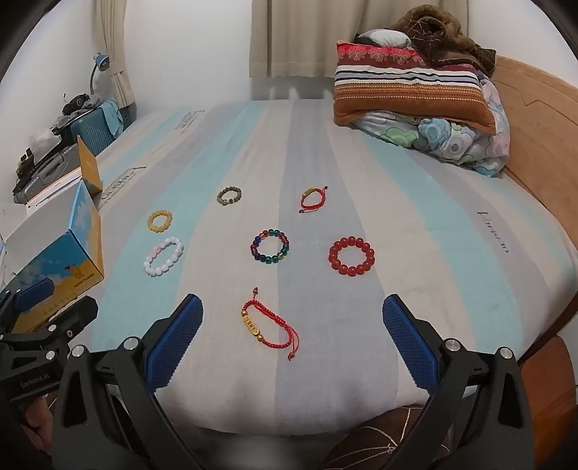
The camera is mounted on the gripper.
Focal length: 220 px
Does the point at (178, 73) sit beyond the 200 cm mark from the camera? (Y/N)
N.

